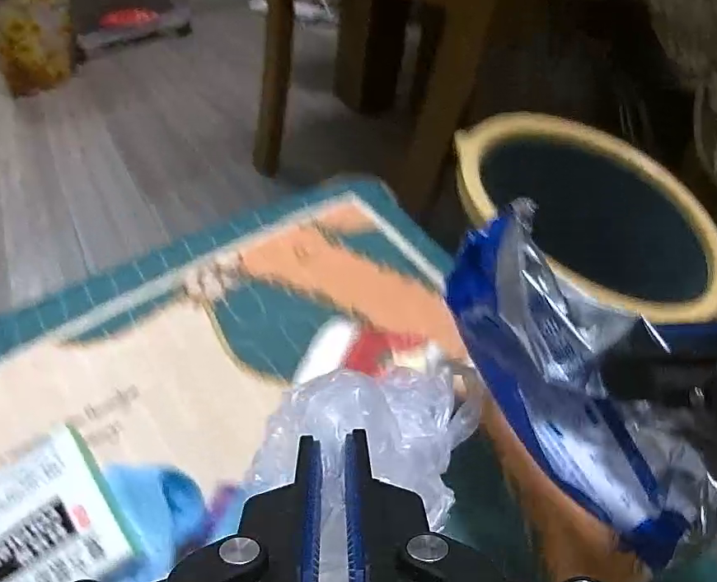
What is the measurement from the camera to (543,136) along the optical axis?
0.472 metres

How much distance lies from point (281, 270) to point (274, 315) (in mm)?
38

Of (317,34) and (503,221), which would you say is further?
(317,34)

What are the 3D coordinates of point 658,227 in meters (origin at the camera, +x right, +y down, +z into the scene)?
(0.312, -0.070, 0.460)

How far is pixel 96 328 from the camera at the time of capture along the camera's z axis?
29.1 centimetres

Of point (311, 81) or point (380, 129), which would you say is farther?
point (311, 81)

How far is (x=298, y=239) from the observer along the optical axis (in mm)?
358

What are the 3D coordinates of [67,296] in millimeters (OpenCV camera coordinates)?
(-196, 1, 302)

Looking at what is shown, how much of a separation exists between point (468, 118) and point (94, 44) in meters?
1.131

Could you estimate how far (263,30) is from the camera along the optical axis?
1277mm

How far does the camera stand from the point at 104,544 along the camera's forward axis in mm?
174

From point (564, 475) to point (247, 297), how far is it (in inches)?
8.84

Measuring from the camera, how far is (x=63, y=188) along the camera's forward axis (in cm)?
74.7

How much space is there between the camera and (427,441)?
0.170 metres

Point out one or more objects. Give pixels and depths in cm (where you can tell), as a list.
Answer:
- patterned floor cushion [71,376]: 26.6 cm
- packet [556,393]: 17.0 cm
- crumpled clear plastic bag [375,417]

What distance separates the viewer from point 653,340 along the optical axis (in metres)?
0.147

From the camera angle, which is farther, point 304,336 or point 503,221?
point 304,336
